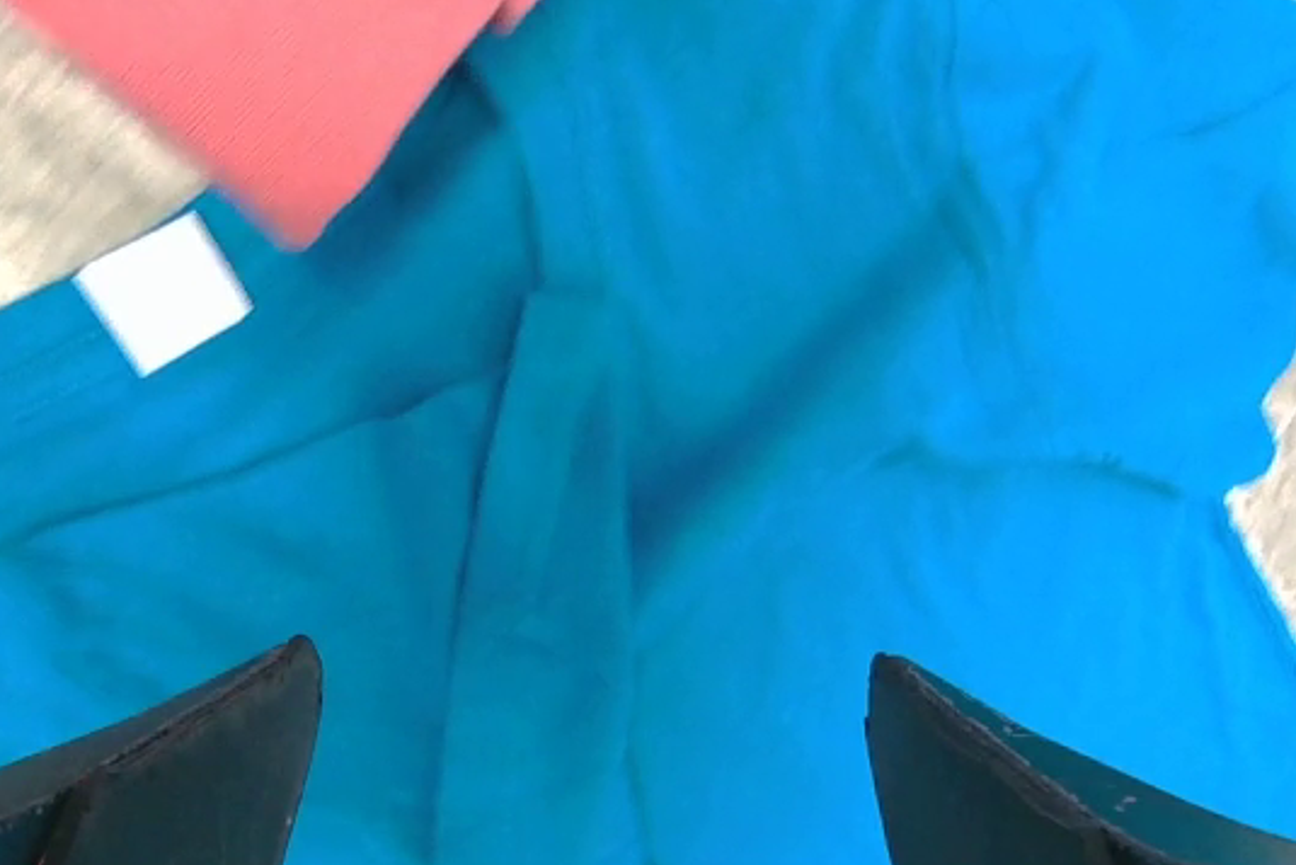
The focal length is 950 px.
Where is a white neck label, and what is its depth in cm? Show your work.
Position in the image: (161, 294)
Edges: (106, 326), (224, 259)
Apparent size = sqrt((224 - 106)**2 + (326 - 259)**2) = 136 px
Physical size ~ 2.9 cm
Distance from the camera = focal length * physical size / apparent size = 950 * 2.9 / 136 = 20.3 cm
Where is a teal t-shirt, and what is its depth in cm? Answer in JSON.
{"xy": [827, 456], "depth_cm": 27.8}
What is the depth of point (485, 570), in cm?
25.5
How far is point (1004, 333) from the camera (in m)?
0.28
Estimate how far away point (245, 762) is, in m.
0.12
